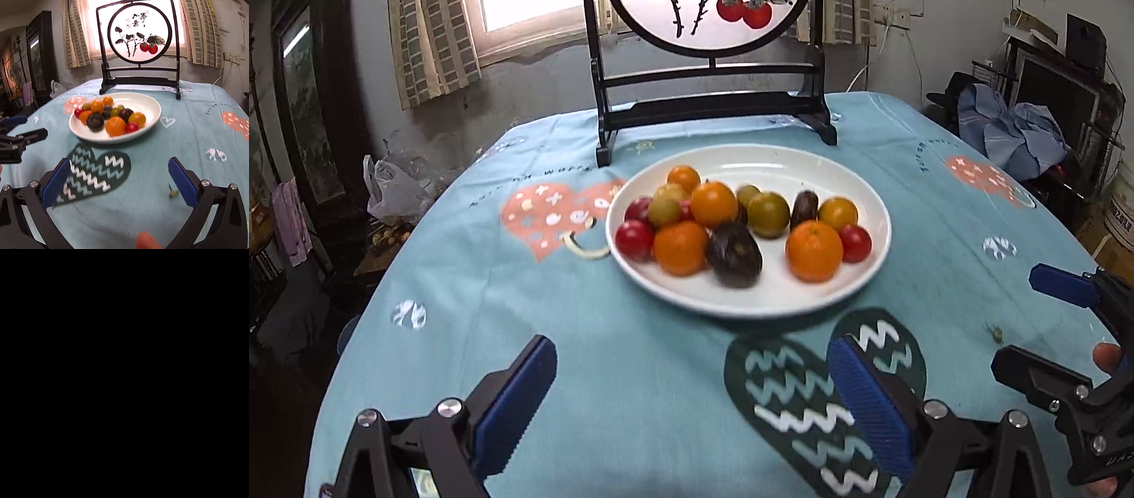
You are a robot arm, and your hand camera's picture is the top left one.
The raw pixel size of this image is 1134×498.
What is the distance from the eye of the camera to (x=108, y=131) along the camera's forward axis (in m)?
0.254

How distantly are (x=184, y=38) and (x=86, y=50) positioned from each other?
98.5 cm

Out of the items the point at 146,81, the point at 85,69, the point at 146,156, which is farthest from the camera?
the point at 85,69

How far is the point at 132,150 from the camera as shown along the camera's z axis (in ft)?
0.774

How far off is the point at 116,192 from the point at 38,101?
2040 mm

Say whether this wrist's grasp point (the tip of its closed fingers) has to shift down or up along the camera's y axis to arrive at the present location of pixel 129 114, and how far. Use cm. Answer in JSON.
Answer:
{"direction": "up", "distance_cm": 6.1}

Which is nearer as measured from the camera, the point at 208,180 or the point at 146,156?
the point at 208,180

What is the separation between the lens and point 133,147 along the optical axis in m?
0.243

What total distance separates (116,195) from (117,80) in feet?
1.658

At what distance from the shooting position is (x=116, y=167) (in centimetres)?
20.5

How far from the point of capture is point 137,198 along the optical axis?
152 mm

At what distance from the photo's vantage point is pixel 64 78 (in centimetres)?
143.6

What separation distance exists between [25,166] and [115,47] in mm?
584

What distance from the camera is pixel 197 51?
0.616m

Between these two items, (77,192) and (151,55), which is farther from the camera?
(151,55)

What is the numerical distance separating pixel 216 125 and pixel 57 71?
1.849m

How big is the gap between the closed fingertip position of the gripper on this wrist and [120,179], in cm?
7.9

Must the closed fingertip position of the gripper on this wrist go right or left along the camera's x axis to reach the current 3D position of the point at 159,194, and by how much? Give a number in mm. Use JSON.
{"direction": "right", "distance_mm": 58}

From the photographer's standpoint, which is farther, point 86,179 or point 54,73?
point 54,73

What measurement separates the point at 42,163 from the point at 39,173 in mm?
32

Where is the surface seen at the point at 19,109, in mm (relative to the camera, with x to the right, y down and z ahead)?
(-2344, -335, 1831)

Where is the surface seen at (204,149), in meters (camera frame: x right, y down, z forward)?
(0.167, 0.050, 0.199)

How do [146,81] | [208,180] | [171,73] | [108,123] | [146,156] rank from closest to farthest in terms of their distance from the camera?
[208,180] → [146,156] → [108,123] → [146,81] → [171,73]

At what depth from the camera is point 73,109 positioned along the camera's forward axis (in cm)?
42.0

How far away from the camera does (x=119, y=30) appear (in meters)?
0.411

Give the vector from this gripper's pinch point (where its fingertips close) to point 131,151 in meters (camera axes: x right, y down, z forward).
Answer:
(0.018, 0.017, 0.106)

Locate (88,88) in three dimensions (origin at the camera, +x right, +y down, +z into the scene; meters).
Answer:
(-0.205, -0.206, 0.631)
